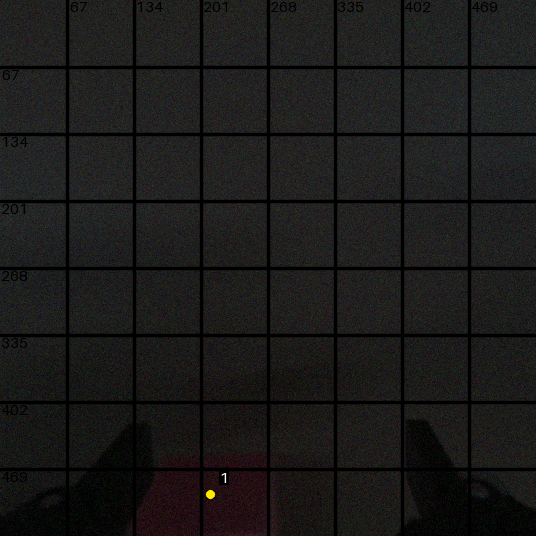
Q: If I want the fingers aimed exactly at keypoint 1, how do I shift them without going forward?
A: 0.038 m left and 0.055 m down
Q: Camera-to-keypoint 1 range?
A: 0.210 m
